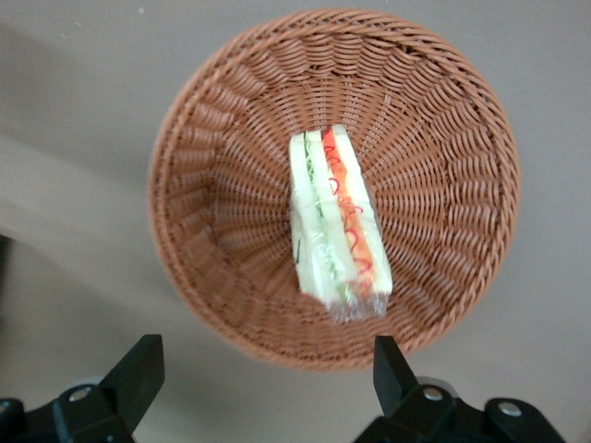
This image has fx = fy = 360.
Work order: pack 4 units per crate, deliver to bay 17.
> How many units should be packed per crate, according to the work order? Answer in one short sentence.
The work order says to pack 4 units per crate.
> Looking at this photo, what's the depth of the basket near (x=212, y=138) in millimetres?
301
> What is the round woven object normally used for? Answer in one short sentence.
It is normally used for holding or carrying things.
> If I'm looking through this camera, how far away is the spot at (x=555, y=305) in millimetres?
352
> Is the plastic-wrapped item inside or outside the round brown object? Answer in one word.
Inside
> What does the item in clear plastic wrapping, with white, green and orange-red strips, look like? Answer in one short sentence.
It looks like a wrapped sandwich.
